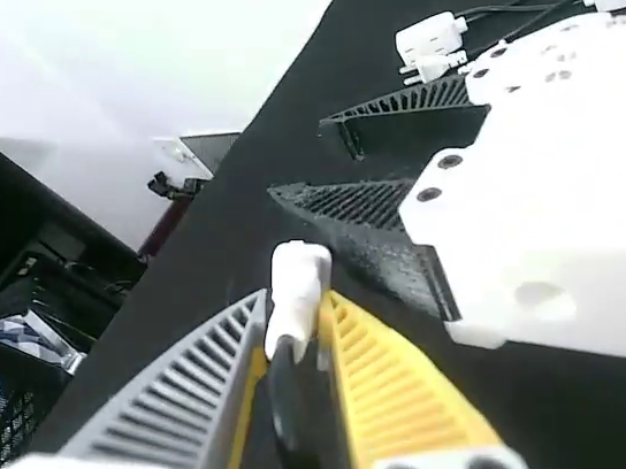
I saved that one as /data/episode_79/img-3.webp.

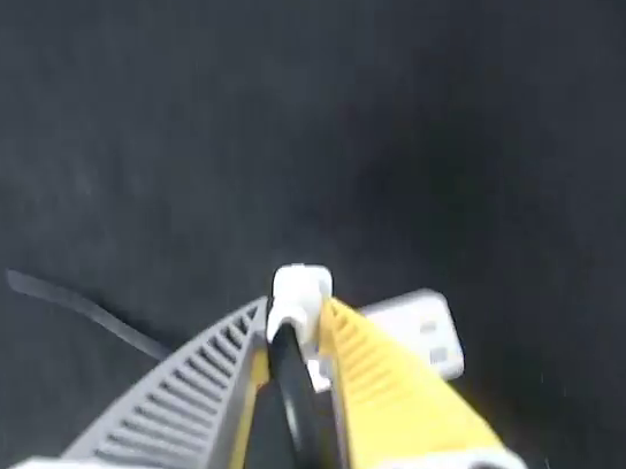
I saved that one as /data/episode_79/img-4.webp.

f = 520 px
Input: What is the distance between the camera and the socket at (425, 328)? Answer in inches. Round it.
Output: 8 inches
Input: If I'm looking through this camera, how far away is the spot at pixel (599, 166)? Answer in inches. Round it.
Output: 9 inches
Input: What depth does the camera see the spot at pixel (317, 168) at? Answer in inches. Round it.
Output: 9 inches
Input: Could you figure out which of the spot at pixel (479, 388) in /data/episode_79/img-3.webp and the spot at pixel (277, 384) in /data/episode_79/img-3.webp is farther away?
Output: the spot at pixel (479, 388) in /data/episode_79/img-3.webp
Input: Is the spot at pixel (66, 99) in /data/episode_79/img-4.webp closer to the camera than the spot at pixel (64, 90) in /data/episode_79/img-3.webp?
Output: yep
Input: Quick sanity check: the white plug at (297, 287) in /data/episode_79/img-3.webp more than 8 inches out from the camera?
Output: nope
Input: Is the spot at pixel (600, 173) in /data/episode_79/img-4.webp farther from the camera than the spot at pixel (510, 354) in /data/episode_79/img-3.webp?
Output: nope
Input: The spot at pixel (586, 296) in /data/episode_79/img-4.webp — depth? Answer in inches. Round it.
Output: 9 inches
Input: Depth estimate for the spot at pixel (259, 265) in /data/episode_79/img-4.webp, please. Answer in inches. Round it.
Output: 9 inches
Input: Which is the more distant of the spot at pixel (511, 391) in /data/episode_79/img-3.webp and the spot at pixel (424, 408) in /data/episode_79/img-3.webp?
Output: the spot at pixel (511, 391) in /data/episode_79/img-3.webp
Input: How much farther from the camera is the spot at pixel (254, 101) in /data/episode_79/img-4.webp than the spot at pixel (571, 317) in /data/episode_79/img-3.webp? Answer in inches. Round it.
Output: 5 inches
